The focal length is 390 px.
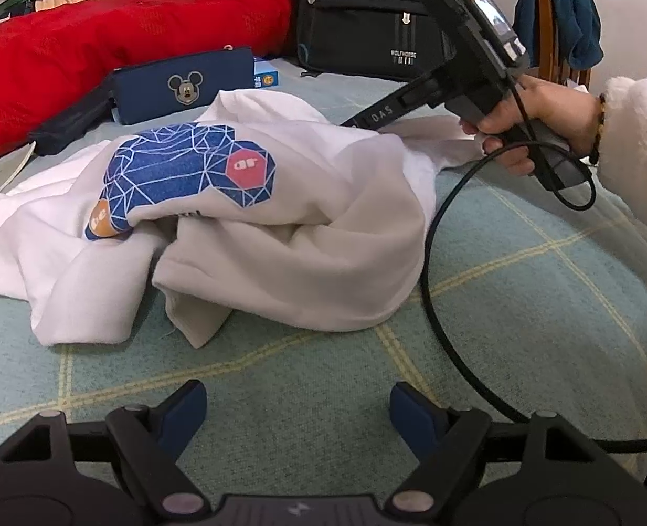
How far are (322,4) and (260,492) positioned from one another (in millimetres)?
719

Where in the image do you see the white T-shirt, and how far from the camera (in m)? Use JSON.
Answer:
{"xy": [250, 215], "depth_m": 0.171}

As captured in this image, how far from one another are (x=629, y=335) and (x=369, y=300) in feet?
0.59

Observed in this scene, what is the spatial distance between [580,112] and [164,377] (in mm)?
320

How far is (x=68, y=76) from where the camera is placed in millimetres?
482

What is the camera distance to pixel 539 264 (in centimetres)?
23.6

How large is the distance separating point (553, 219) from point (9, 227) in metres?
0.40

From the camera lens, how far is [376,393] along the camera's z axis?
163 millimetres

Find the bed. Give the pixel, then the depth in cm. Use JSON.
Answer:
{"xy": [539, 267], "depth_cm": 23.4}

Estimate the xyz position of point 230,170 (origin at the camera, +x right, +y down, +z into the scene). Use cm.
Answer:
(-4.3, -4.3, 17.5)

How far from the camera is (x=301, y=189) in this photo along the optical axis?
0.576ft

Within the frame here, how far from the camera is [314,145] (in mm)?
213

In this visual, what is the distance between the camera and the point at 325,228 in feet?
0.58

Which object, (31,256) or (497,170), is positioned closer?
(31,256)

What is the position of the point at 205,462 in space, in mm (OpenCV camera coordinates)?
(-46, 78, 135)

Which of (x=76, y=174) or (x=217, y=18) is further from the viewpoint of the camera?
(x=217, y=18)

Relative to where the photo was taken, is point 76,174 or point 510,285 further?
point 76,174

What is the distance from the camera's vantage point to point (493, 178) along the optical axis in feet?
1.06

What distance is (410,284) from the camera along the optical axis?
0.649 ft

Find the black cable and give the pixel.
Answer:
(425, 271)
